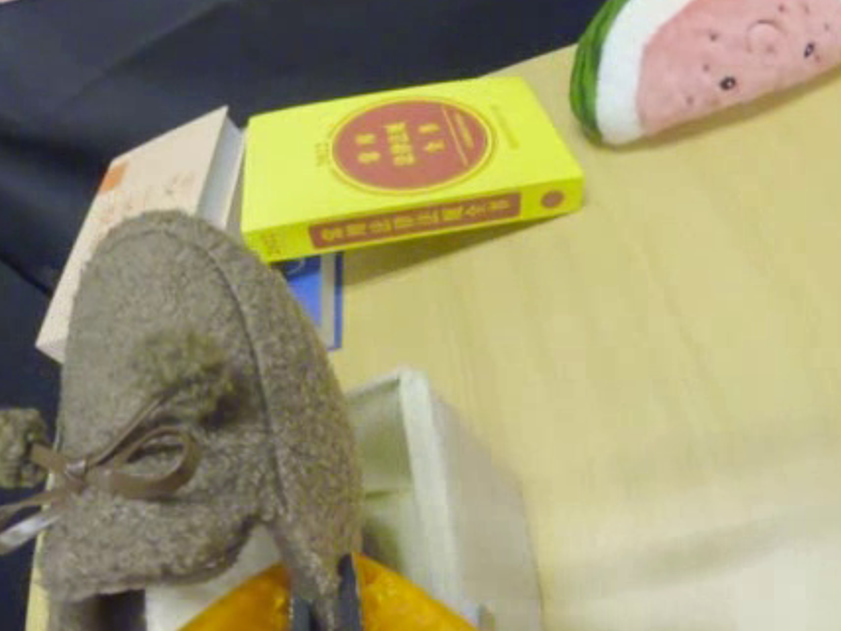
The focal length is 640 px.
(1) Shove the watermelon-slice plush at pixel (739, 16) away from the yellow book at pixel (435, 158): does it go left or right in this picture?
Solution: right
(2) Suppose the watermelon-slice plush is pushed on its right side, camera view. Does it slide toward the yellow book?
Solution: yes
